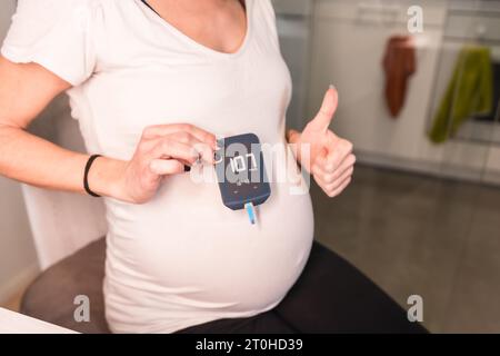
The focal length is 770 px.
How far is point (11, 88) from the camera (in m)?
1.260
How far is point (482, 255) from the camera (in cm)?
255.0
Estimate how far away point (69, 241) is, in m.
1.699
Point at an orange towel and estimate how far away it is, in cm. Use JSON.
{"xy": [398, 70], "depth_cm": 286.8}
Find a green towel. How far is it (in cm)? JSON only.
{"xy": [465, 92], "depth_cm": 267.4}
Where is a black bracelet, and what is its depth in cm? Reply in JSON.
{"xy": [87, 176], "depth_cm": 127.9}
